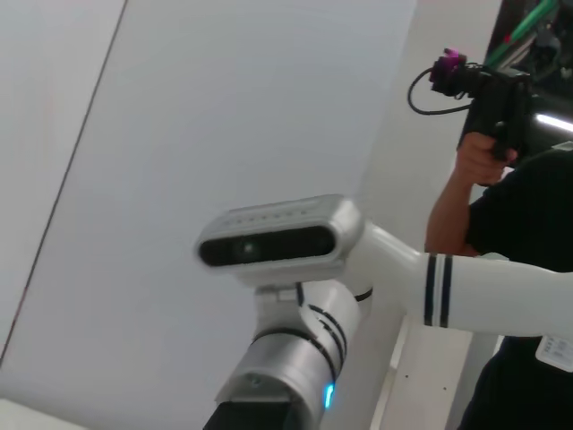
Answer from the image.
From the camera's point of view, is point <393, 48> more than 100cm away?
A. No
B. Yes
A. No
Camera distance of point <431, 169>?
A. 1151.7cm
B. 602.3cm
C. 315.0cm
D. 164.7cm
D. 164.7cm
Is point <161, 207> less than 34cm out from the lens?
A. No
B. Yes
A. No
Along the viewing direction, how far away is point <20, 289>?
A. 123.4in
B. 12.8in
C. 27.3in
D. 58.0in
C. 27.3in
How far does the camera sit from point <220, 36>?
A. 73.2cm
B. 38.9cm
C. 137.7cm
A. 73.2cm
